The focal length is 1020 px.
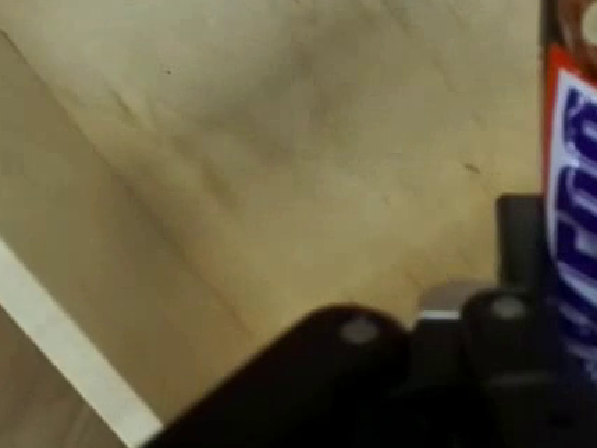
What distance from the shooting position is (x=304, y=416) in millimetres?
108

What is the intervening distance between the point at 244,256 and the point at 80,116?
7.5cm

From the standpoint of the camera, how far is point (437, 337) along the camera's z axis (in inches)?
5.13

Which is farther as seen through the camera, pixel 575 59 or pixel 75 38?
pixel 75 38

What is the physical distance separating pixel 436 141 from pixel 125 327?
12.2 cm

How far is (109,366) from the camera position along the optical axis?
0.949 feet

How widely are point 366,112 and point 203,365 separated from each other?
0.102 metres

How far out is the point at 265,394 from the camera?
11.2 cm

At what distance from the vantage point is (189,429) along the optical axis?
0.354 feet

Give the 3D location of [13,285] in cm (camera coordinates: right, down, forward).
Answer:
(-7.5, 1.6, 28.0)

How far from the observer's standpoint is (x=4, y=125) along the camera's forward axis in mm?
313

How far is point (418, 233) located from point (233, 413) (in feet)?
0.847

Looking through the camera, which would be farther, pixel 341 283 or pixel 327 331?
pixel 341 283

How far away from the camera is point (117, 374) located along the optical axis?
291 millimetres

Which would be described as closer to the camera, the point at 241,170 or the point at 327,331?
the point at 327,331

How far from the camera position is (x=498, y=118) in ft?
1.136

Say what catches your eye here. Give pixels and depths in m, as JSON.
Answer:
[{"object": "open wooden drawer", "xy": [311, 27], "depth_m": 0.341}]

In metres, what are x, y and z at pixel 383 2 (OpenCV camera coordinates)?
(0.028, -0.074, 0.336)
